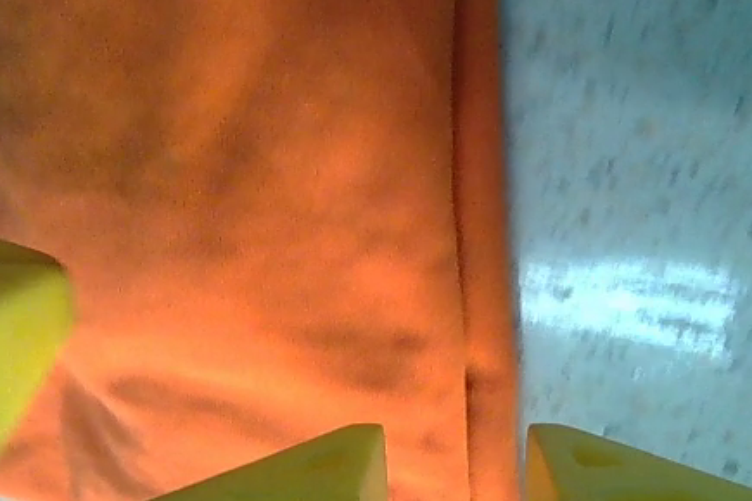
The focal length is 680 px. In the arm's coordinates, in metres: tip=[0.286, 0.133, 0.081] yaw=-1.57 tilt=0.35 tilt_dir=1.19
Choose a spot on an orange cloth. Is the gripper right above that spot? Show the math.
Orange cloth: at (206, 83)
Spot straight below the gripper: (551, 259)
Error right in the image ~ -0.073 m
Error up in the image ~ 0.041 m
Image right, in the arm's axes = (cos(yaw), sin(yaw)) = (cos(-1.57), sin(-1.57)) = (0.001, -1.000)
Image up, in the arm's axes = (-sin(yaw), cos(yaw)) = (1.000, 0.001)
Move = error right * image right + error up * image up = -0.073 * (0.001, -1.000) + 0.041 * (1.000, 0.001) = (0.041, 0.073) m
Target = tip + move = (0.286, 0.133) + (0.041, 0.073) = (0.327, 0.206) m
Distance to move = sqrt(0.041**2 + 0.073**2) = 0.084 m
Lined up (within 0.02 m)? 0.084 >= 0.02, so no
